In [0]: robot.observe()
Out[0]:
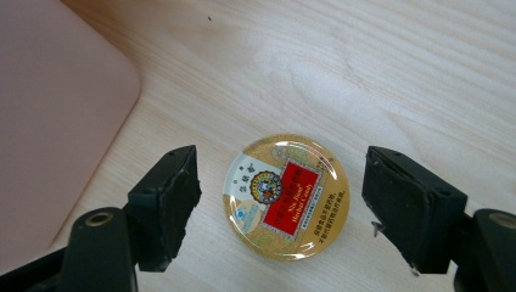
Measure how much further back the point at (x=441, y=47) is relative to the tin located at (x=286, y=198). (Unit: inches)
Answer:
1.0 inches.
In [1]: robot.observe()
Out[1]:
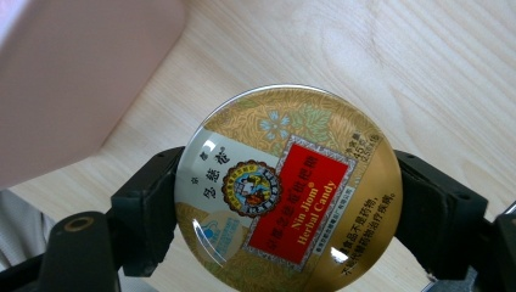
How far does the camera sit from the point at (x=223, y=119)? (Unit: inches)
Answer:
2.7 inches.
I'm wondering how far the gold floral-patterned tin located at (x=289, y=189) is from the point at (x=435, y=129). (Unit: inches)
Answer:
7.5 inches.
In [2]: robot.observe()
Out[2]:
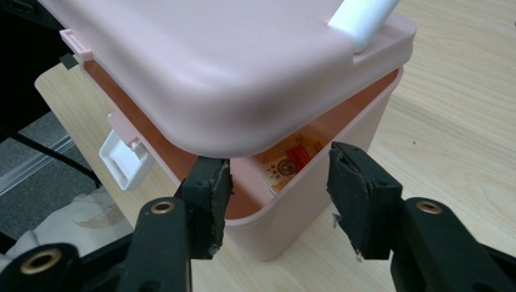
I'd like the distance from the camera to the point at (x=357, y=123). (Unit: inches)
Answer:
5.7 inches.
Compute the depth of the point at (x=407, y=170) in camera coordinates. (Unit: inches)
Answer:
10.1 inches.
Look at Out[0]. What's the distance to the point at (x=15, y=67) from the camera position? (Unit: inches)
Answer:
4.2 inches.
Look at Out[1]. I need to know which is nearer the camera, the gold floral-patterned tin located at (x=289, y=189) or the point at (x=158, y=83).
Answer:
The gold floral-patterned tin located at (x=289, y=189).
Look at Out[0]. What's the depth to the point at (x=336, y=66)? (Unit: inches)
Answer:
6.8 inches.
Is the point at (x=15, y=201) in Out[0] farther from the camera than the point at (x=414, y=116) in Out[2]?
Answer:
No.
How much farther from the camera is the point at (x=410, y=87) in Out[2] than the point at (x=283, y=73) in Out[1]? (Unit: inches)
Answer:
4.4 inches.
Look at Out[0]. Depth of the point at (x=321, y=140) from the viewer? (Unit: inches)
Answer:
6.7 inches.
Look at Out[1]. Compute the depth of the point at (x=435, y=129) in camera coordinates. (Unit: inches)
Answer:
8.1 inches.
